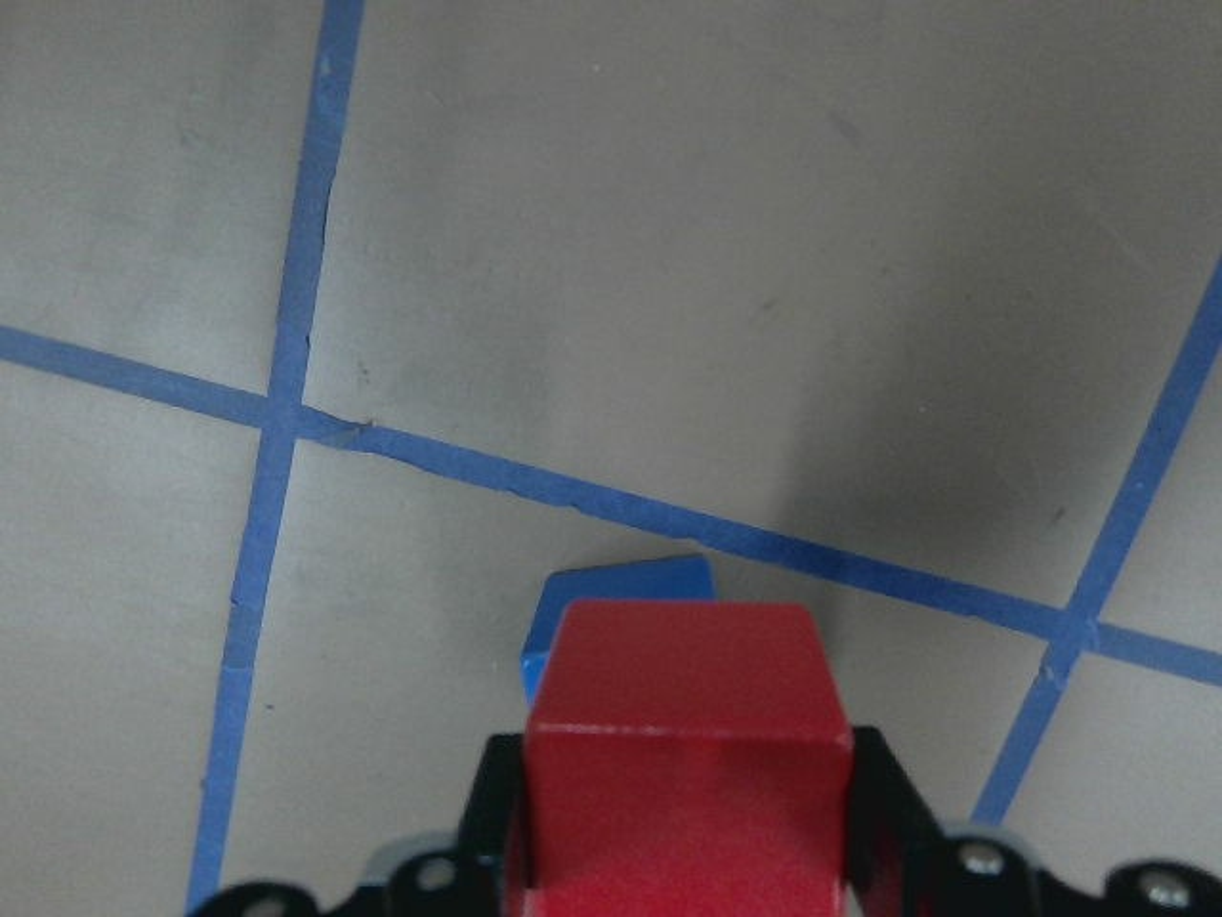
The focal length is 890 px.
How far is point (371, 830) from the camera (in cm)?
29.0
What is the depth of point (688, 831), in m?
0.13
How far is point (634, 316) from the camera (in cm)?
24.0
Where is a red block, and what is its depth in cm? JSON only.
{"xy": [690, 736], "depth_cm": 13.0}
